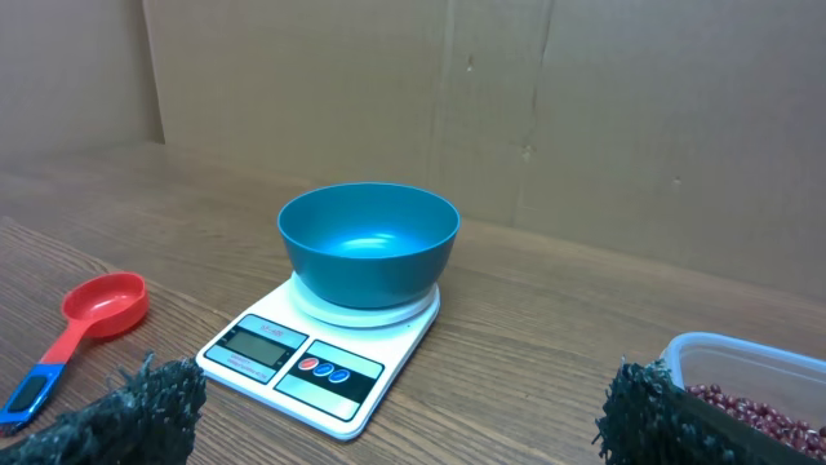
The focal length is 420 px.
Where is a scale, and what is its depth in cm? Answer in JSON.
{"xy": [311, 354], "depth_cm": 33.8}
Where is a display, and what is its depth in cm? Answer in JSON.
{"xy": [248, 344], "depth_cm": 34.6}
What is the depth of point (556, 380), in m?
0.353
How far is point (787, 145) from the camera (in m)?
0.462
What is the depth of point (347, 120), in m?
0.713
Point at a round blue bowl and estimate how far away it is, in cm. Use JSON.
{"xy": [368, 231], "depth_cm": 46.9}
